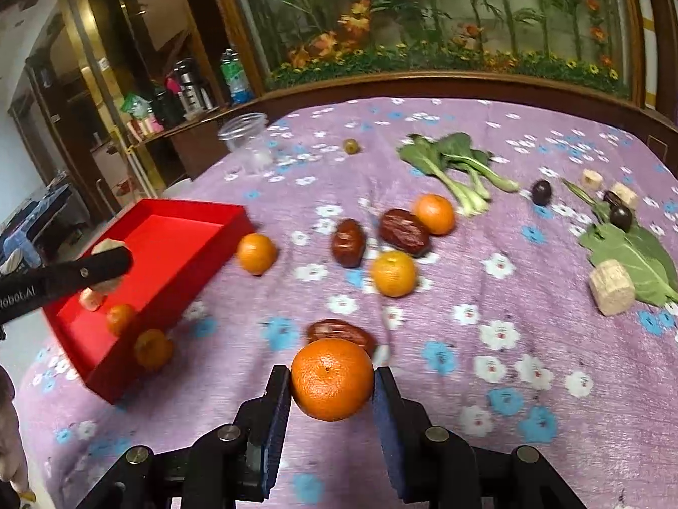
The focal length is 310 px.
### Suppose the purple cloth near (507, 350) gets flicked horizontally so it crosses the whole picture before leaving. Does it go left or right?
left

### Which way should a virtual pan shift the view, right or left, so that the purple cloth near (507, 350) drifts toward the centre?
right

